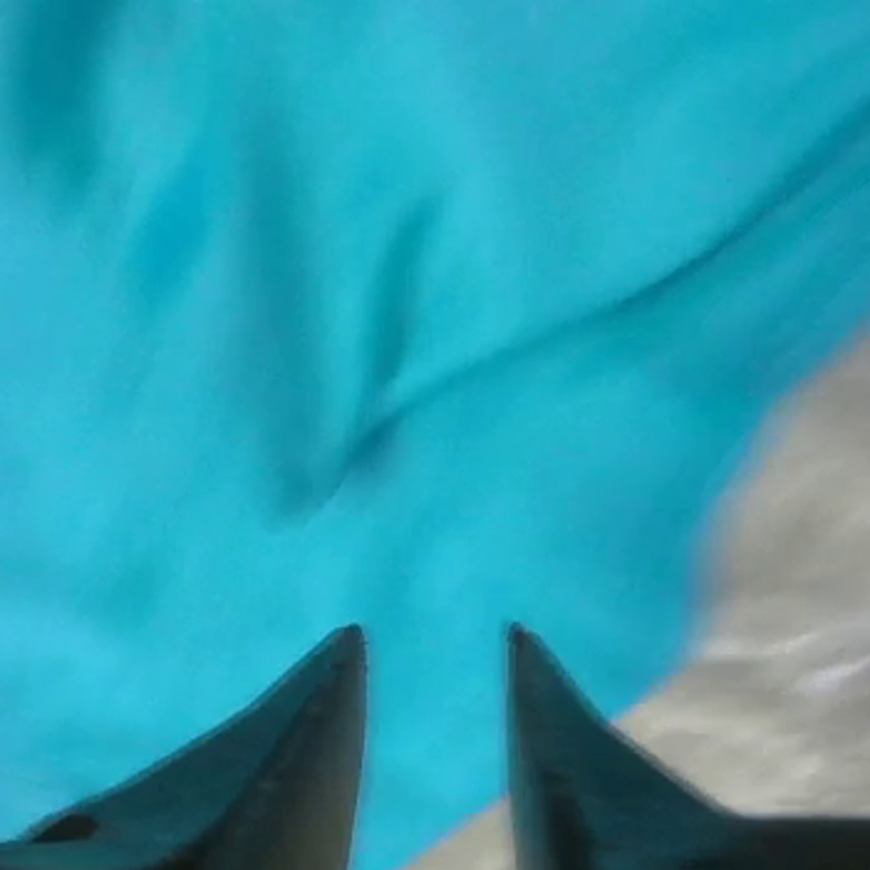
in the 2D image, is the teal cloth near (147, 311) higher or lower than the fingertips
higher
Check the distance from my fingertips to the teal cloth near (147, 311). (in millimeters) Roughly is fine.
132
